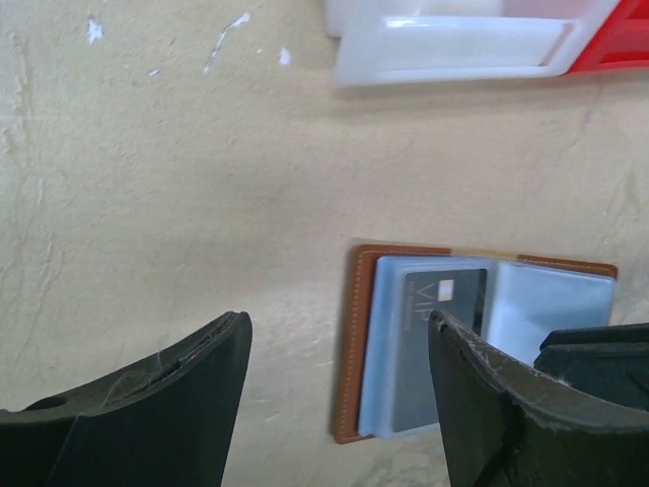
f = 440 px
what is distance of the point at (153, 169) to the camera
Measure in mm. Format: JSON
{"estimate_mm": 180}

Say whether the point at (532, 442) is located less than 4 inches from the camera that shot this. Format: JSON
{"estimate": true}

